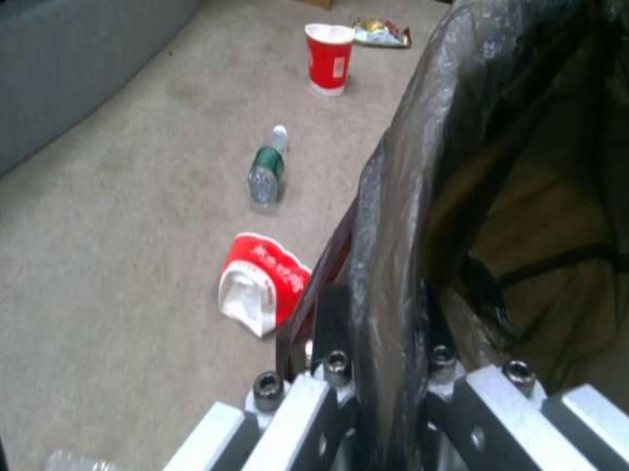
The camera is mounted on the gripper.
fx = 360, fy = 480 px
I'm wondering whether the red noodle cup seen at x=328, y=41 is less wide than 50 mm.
No.
